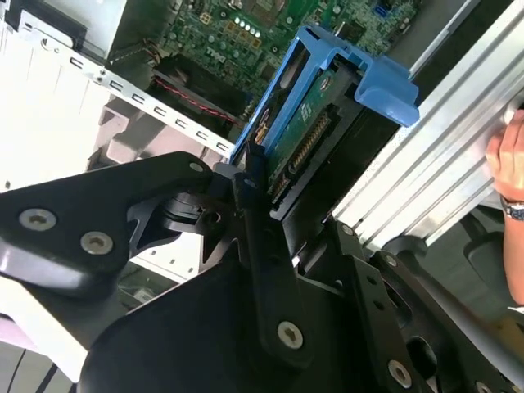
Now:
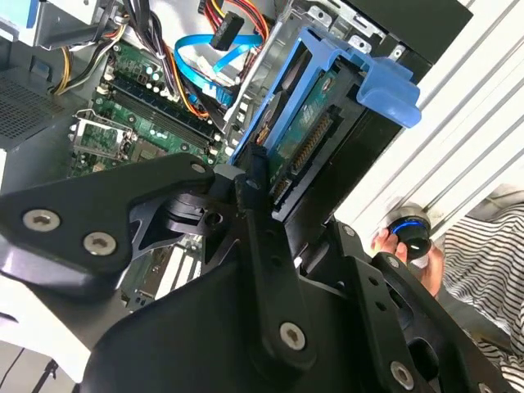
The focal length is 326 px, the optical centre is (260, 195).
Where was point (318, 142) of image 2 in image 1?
moved
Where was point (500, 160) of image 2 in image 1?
out of view
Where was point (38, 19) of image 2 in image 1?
out of view
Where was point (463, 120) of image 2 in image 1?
out of view
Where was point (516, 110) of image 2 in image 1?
out of view
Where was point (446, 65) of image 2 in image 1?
out of view
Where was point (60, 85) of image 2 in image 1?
out of view
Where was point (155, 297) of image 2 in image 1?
hidden
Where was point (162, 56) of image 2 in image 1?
out of view
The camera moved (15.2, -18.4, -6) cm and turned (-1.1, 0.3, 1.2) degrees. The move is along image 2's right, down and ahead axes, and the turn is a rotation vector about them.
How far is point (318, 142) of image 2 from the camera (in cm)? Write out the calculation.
In image 1: it moved, so can't triangulate
Estimated depth ≈ 11.1 cm
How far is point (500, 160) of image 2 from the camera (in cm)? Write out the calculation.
In image 1: out of view, so can't triangulate
Estimated depth ≈ 44.1 cm
